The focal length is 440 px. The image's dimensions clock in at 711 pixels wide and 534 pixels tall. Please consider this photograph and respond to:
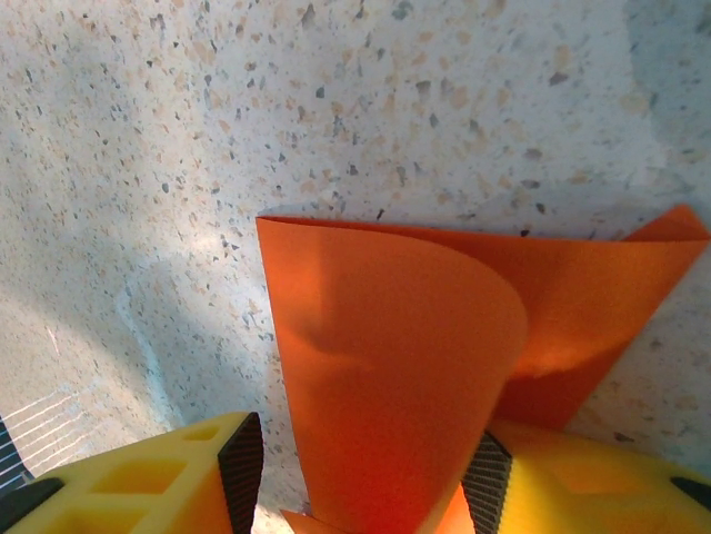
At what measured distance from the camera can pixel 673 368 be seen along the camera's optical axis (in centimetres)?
6.4

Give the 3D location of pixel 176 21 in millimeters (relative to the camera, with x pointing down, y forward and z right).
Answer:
(-58, 100, -42)

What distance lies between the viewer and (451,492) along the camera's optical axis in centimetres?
9.6

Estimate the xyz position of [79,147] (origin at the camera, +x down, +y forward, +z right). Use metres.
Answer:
(-0.044, 0.151, -0.098)

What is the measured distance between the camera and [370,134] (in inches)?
3.15

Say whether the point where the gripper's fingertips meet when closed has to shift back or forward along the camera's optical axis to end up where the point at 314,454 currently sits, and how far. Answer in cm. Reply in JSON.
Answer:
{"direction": "forward", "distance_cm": 2.9}

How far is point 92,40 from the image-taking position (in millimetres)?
123

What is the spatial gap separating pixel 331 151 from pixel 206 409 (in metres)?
0.122

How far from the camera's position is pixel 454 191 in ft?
0.244

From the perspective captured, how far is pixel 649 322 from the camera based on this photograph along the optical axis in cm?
6.3

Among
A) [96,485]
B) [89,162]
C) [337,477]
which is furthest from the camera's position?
[89,162]

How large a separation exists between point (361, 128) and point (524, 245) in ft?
0.119

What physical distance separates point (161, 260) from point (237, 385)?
0.160 feet

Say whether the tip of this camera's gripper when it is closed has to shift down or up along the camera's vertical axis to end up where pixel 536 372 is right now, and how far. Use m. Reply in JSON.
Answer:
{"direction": "up", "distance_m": 0.017}

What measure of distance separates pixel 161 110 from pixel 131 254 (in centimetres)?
6.3

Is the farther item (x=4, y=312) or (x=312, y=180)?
(x=4, y=312)

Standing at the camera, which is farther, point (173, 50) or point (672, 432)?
point (173, 50)

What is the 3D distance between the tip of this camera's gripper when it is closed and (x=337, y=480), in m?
0.037

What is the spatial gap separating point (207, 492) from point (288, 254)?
0.052m

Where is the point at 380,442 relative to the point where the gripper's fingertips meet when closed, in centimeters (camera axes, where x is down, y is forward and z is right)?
(0.6, 1.0, 0.4)

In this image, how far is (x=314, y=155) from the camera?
9.0 cm

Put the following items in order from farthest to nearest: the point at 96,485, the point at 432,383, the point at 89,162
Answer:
the point at 89,162, the point at 432,383, the point at 96,485

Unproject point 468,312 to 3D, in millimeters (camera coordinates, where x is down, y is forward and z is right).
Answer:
(7, 76, 19)

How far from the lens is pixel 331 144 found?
0.282 ft

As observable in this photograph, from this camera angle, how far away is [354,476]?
0.114m

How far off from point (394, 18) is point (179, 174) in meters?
0.077
